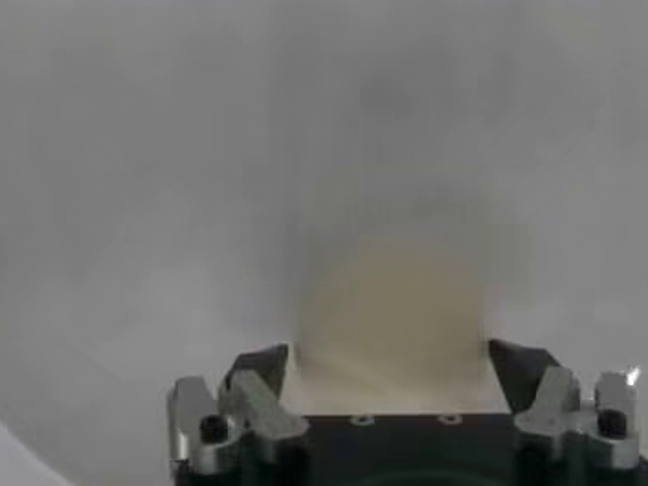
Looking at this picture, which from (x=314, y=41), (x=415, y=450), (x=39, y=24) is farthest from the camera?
(x=314, y=41)

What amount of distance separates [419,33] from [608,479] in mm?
169

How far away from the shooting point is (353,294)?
245 millimetres

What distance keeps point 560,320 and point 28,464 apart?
0.220 m

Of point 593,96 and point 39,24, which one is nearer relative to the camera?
point 39,24

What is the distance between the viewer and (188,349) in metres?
0.235

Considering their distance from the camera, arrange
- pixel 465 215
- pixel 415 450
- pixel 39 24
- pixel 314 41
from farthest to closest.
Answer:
1. pixel 465 215
2. pixel 314 41
3. pixel 39 24
4. pixel 415 450

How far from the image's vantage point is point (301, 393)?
0.263 m

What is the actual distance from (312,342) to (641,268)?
0.486ft

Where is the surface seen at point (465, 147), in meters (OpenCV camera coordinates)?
(0.058, -0.039, 0.245)

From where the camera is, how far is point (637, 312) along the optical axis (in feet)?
0.856

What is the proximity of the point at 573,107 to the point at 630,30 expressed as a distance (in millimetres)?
38

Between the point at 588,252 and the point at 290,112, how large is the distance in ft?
0.464

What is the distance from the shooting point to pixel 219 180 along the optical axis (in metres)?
0.227

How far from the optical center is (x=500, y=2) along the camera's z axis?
0.773 ft

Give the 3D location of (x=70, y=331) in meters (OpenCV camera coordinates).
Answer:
(-0.089, 0.031, 0.221)

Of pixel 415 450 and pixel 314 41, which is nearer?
pixel 415 450

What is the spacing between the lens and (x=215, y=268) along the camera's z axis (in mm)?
232

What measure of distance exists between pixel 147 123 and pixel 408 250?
4.36 inches

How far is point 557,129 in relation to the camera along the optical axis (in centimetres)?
24.9

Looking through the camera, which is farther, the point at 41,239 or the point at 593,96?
the point at 593,96

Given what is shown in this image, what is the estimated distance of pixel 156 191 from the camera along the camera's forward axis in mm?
223

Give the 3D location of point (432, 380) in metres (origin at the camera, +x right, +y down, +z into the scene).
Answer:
(0.048, 0.061, 0.268)
